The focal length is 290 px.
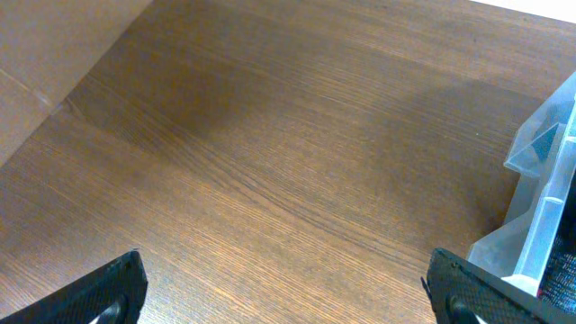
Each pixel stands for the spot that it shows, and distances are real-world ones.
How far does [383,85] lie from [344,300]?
0.276 m

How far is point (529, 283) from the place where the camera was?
0.171 m

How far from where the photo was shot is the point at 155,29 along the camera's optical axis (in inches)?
19.33

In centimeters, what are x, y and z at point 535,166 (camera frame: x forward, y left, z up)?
(28.8, -24.5, -0.4)

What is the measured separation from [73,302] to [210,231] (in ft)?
0.931

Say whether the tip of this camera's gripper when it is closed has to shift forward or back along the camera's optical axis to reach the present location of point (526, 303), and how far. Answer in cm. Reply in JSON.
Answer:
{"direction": "back", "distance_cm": 3.4}

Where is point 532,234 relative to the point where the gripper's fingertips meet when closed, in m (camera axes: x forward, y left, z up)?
(0.088, -0.155, -0.012)

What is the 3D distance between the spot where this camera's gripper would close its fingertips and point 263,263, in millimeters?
240

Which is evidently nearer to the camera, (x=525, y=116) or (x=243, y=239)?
(x=243, y=239)

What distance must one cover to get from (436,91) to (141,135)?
40.6cm

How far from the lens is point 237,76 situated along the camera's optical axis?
431 mm

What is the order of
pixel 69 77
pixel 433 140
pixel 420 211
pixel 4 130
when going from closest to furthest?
1. pixel 420 211
2. pixel 433 140
3. pixel 4 130
4. pixel 69 77

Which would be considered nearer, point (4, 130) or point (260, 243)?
point (260, 243)

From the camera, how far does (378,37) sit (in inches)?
17.18

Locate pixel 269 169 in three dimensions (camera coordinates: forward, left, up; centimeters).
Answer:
(36.6, 2.5, -0.9)

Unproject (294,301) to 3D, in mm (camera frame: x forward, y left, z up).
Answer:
(302, -5, -144)

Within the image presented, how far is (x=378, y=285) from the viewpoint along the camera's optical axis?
301 millimetres

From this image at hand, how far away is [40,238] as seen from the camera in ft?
1.172

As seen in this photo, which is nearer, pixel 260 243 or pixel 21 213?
pixel 260 243

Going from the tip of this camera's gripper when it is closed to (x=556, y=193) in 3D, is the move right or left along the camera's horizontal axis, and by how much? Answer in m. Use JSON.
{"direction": "right", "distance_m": 0.175}

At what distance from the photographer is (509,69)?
392 millimetres

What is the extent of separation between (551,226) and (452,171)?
0.166m

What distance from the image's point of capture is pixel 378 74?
409mm

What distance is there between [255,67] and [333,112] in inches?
5.48

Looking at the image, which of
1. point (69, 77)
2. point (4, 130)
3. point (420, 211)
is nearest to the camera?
point (420, 211)

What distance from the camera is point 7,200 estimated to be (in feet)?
1.257

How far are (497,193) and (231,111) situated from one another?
342mm
